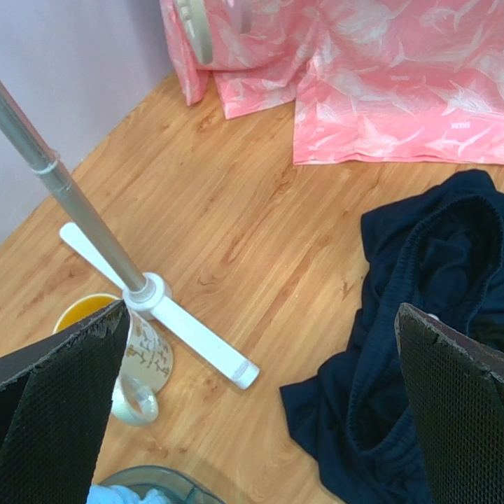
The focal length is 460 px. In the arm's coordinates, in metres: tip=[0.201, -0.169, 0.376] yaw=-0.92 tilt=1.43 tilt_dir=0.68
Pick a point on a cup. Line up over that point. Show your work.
Cup: pixel (146, 366)
Where the gripper would land: (340, 457)
Gap right in the image ≈ -0.195 m
Gap up in the image ≈ 0.088 m
Image right, in the arm's axes = (cos(yaw), sin(yaw)) = (cos(-0.92), sin(-0.92)) = (0.606, -0.796)
Image up, in the arm's axes = (-sin(yaw), cos(yaw)) = (0.796, 0.606)
Move = gap right × image right + gap up × image up = -0.195 × (0.606, -0.796) + 0.088 × (0.796, 0.606) = (-0.048, 0.209) m
New position = tip + move = (0.201, -0.169) + (-0.048, 0.209) = (0.153, 0.040) m
Distance to move = √((-0.048)² + 0.209²) = 0.214 m
Lined up already (within 0.02 m)? 0.214 ≥ 0.02, so no
